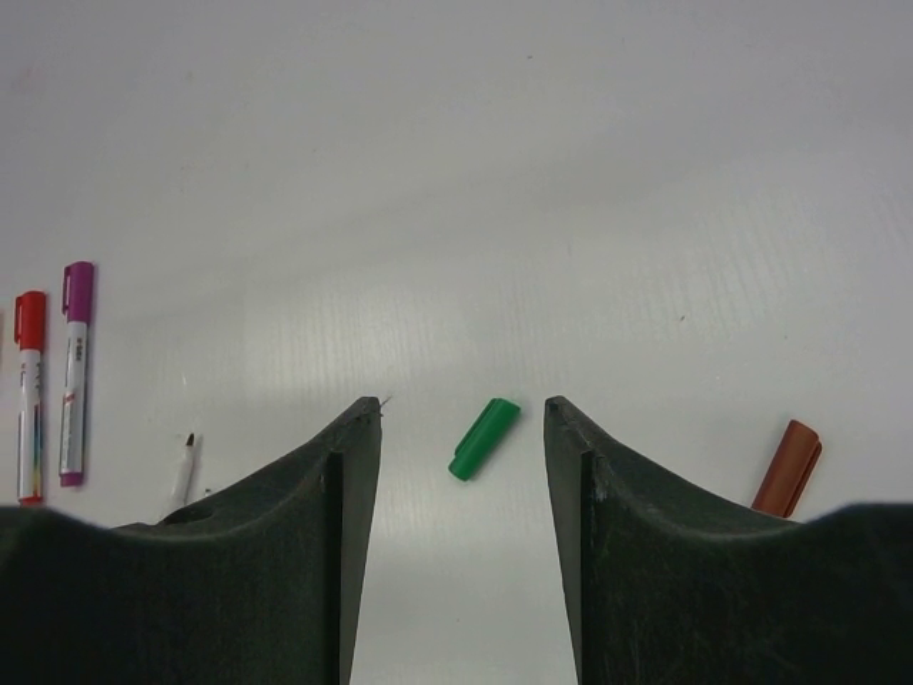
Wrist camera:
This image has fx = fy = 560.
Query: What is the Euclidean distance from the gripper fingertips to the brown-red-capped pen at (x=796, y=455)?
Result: roughly 0.143 meters
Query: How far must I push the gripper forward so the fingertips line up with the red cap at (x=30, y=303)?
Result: roughly 0.166 meters
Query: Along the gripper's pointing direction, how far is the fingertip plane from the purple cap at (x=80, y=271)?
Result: roughly 0.178 meters
